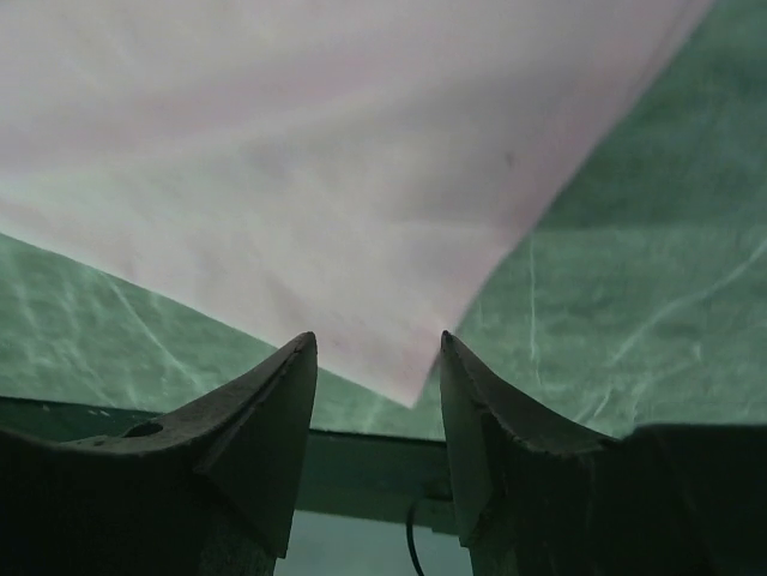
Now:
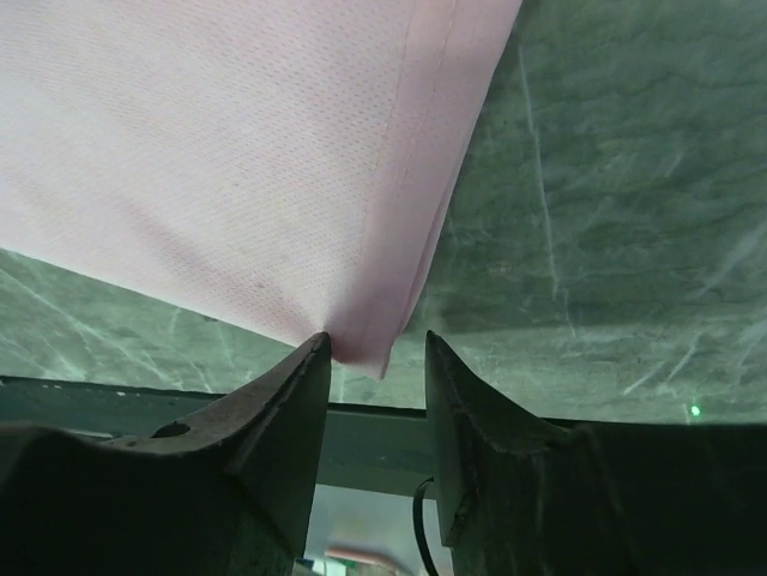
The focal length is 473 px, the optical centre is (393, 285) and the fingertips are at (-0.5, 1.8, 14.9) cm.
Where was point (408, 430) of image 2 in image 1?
[411, 456]
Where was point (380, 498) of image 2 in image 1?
[373, 527]
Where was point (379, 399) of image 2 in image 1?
[396, 429]
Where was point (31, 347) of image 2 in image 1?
[108, 376]
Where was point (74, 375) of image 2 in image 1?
[130, 402]
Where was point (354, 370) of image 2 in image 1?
[391, 403]
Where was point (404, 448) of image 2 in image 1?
[404, 473]
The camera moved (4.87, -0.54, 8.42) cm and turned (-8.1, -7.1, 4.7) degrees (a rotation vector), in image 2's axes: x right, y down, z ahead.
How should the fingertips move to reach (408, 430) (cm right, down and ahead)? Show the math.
Same point in image 1: (411, 456)
Lens distortion: small
Corrected for the turn = (411, 456) rotated by (8.1, 7.1, -4.7) degrees = (479, 381)
Shift in x = 479 - 408 = 71 px
Pixels from centre = 479 - 393 = 86 px
Depth = (focal length * move right - pixels from centre * move ahead) / shift = (473 * 4.87 - 86 * 8.42) / 71 = (2303.51 - 724.12) / 71 = 1579.39 / 71 = 22.2 cm
Right of the camera = (x - centre x) * depth / focal length = (408 - 393) * 22.2 / 473 = 0.7 cm
Down from the camera = (y - centre y) * depth / focal length = (430 - 285) * 22.2 / 473 = 6.8 cm
Offset = (right, down, depth) - fingertips = (0.7, 6.8, 22.2) - (-0.5, 1.8, 14.9) = (1.2, 5.0, 7.3) cm
Would the fingertips close on that exact spot? no
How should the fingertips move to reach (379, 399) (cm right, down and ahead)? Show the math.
Same point in image 1: (396, 429)
Lens distortion: small
Corrected for the turn = (396, 429) rotated by (8.1, 7.1, -4.7) degrees = (463, 356)
Shift in x = 463 - 379 = 84 px
Pixels from centre = 463 - 393 = 70 px
Depth = (focal length * move right - pixels from centre * move ahead) / shift = (473 * 4.87 - 70 * 8.42) / 84 = (2303.51 - 589.4) / 84 = 1714.11 / 84 = 20.4 cm
Right of the camera = (x - centre x) * depth / focal length = (379 - 393) * 20.4 / 473 = -0.6 cm
Down from the camera = (y - centre y) * depth / focal length = (399 - 285) * 20.4 / 473 = 4.9 cm
Offset = (right, down, depth) - fingertips = (-0.6, 4.9, 20.4) - (-0.5, 1.8, 14.9) = (-0.1, 3.1, 5.5) cm
Would the fingertips close on that exact spot? no
